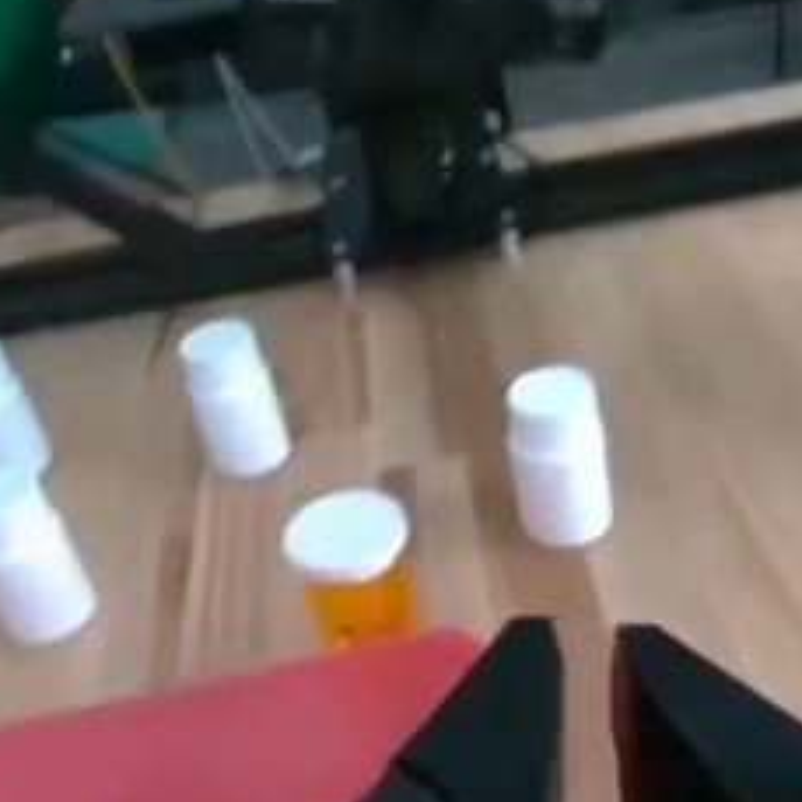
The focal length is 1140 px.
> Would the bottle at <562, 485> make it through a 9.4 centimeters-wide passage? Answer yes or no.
yes
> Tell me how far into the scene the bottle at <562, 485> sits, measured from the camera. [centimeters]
about 47.2 centimeters
